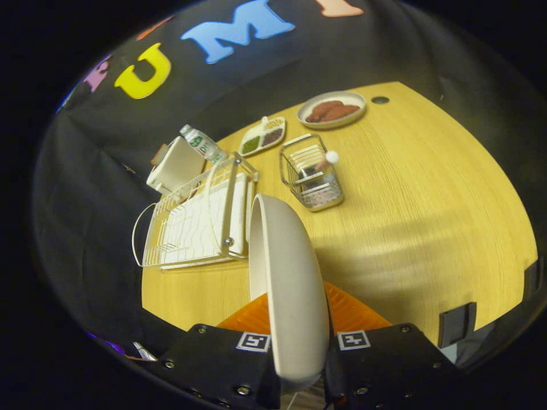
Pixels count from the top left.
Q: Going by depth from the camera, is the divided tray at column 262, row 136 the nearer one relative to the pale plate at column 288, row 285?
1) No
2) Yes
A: 1
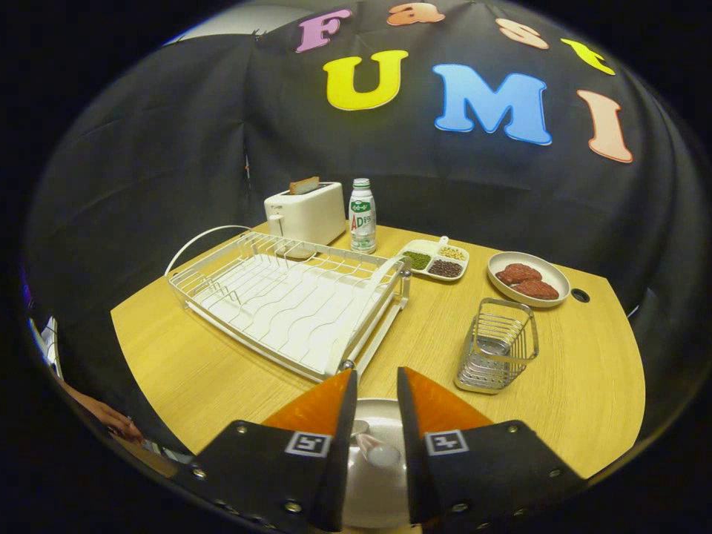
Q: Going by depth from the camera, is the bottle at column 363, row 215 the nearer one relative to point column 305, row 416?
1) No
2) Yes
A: 1
